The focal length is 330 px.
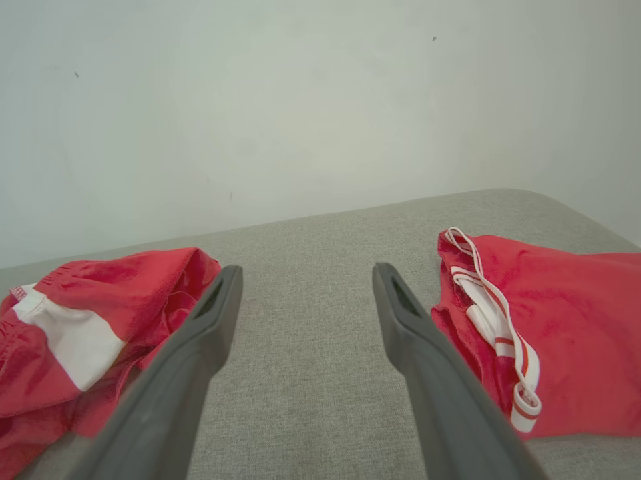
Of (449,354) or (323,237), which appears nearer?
(449,354)

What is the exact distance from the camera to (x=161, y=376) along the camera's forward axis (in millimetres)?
66

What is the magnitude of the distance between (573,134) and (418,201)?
0.345 m

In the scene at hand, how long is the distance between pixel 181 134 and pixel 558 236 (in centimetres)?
56.2

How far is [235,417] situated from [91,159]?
0.572 m

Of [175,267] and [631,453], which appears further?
[175,267]

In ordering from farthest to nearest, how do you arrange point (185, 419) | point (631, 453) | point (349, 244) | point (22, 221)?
point (22, 221), point (349, 244), point (631, 453), point (185, 419)

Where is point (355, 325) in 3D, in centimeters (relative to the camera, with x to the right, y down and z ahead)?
(2.7, 6.8, 25.4)

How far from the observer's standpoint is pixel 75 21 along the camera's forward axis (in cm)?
49.3

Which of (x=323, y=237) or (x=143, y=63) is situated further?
(x=143, y=63)

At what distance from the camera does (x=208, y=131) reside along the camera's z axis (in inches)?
22.31

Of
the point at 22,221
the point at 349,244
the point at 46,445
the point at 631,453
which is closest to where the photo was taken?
the point at 631,453

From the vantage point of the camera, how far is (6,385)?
18.3 cm

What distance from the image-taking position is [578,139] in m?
0.576

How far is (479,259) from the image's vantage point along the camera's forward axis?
25.2 cm

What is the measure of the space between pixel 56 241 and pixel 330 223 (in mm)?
581

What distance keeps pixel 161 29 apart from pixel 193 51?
0.053 m

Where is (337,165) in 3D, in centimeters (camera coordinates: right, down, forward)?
(3.0, -13.3, 59.6)

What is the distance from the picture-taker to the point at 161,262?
0.808 feet

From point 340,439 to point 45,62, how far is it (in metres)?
0.680

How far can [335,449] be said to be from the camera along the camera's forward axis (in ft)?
0.590

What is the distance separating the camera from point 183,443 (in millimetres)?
61

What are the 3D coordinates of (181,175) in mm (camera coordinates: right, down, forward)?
(-250, -116, 597)
